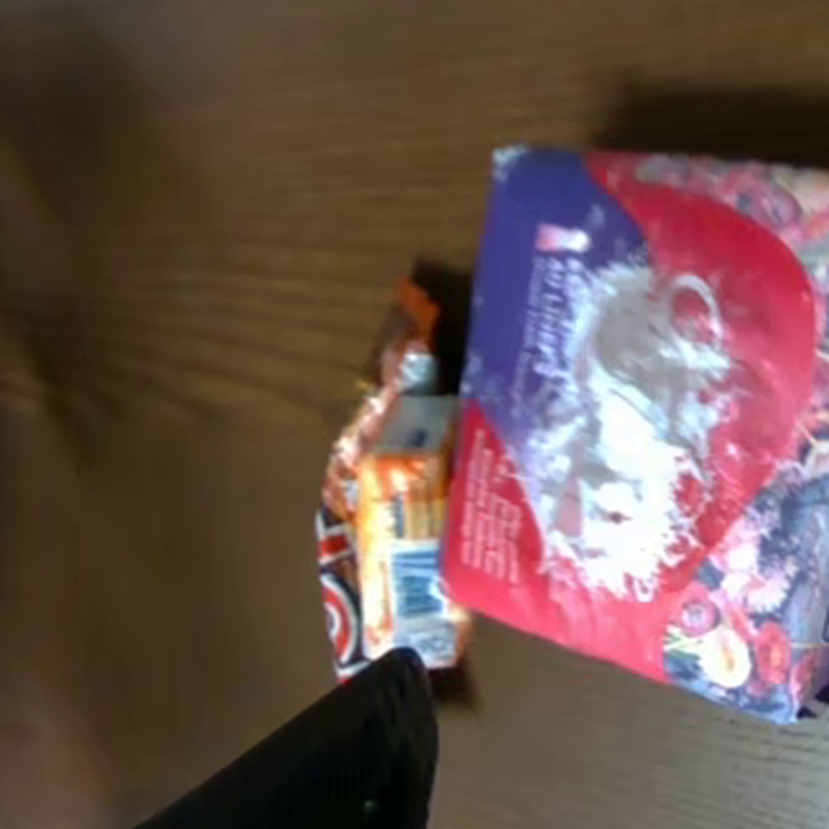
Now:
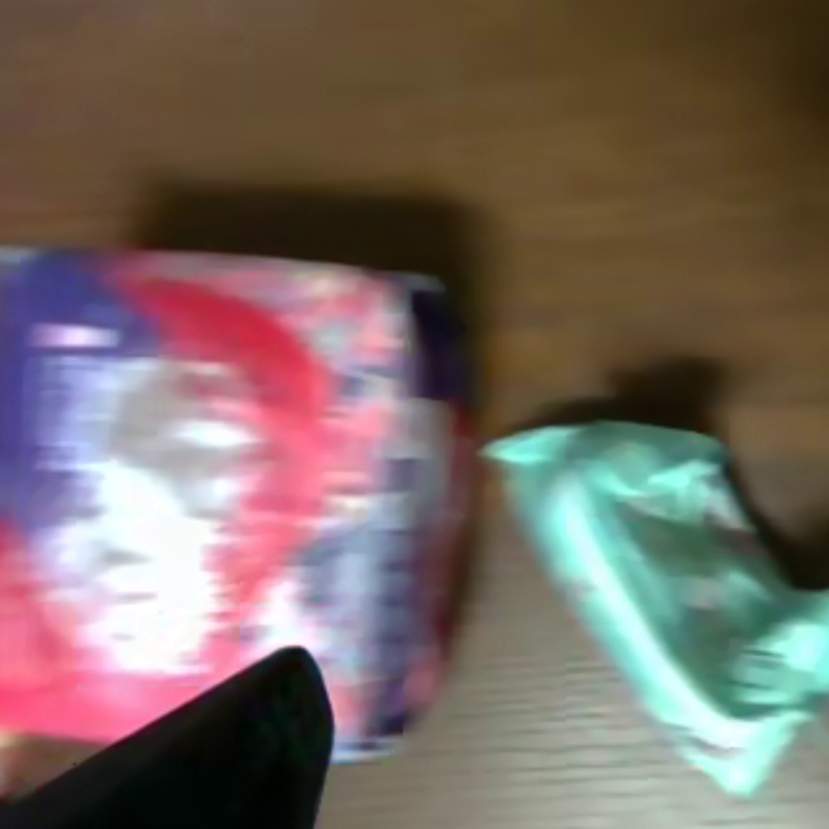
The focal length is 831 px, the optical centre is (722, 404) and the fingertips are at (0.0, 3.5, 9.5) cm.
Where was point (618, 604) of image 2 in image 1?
out of view
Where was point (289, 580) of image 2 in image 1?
[752, 523]
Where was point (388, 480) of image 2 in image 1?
out of view
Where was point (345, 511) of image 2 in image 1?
[820, 457]
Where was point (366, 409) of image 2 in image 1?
out of view
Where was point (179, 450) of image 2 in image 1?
[662, 369]
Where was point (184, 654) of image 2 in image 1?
[643, 582]
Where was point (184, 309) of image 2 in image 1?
[677, 216]
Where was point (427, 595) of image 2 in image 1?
out of view
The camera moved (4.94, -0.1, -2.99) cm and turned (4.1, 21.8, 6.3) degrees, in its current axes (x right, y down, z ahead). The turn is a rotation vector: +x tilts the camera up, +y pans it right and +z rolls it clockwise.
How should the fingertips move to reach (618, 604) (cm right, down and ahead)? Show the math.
Match in image 1: out of view, so can't triangulate
Depth by eye ≈ 21.2 cm
Right of the camera = (x − centre x) × depth / focal length = (618 − 722) × 21.2 / 831 = -2.7 cm
Down from the camera = (y − centre y) × depth / focal length = (604 − 404) × 21.2 / 831 = 5.1 cm
From the fingertips = (right, down, depth) − fingertips = (-2.7, 5.1, 21.2) − (0.0, 3.5, 9.5) = (-2.7, 1.6, 11.7) cm
Between the fingers? no
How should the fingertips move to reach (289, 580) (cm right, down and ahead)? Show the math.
Match in image 1: (752, 523)
Lens distortion: small
Without the rotation = (752, 523) rotated by (-4.1, -21.8, -6.3) degrees = (441, 608)
Parallax in x = 441 − 289 = 152 px
Pixels from centre = 441 − 722 = -281 px
Depth = (focal length × move right − pixels from centre × move ahead) / parallax = (831 × 4.94 − (-281) × (-2.99)) / 152 = (4105.14 − 840.19) / 152 = 3264.95 / 152 = 21.5 cm
Right of the camera = (x − centre x) × depth / focal length = (289 − 722) × 21.5 / 831 = -11.2 cm
Down from the camera = (y − centre y) × depth / focal length = (580 − 404) × 21.5 / 831 = 4.6 cm
From the fingertips = (right, down, depth) − fingertips = (-11.2, 4.6, 21.5) − (0.0, 3.5, 9.5) = (-11.2, 1.1, 12.0) cm
Between the fingers? no
